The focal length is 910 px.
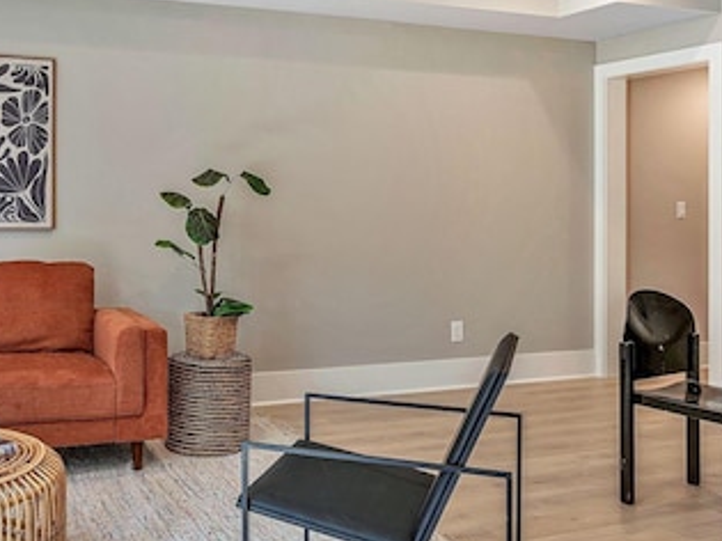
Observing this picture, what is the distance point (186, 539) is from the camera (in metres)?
3.09

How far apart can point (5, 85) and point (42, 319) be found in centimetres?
124

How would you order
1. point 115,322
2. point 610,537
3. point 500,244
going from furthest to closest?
point 500,244 > point 115,322 > point 610,537

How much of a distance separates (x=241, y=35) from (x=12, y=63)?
1.24 metres

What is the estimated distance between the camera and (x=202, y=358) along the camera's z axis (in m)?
4.17

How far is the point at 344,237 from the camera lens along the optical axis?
5312 millimetres

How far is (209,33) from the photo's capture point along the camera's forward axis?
192 inches

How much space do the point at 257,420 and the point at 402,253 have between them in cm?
140

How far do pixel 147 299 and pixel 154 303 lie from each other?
46 mm

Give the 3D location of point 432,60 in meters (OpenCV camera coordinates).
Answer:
(0.42, -1.27, 5.49)

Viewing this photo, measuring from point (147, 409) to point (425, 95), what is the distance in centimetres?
269

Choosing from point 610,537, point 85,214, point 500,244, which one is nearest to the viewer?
point 610,537

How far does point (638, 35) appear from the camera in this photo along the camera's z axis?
18.6ft

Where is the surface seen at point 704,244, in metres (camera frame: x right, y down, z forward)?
(2.45, -0.20, 6.73)

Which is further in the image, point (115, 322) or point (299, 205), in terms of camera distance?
point (299, 205)

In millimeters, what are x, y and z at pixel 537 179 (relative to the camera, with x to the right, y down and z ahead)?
(1115, -581, 5878)

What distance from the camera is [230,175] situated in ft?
16.3

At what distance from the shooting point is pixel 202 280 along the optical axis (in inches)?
184

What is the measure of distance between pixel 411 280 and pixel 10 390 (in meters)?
2.65

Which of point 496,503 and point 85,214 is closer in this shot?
point 496,503

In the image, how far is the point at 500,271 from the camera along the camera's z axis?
5.80 m

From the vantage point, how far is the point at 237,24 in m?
4.94

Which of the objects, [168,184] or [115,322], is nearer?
[115,322]
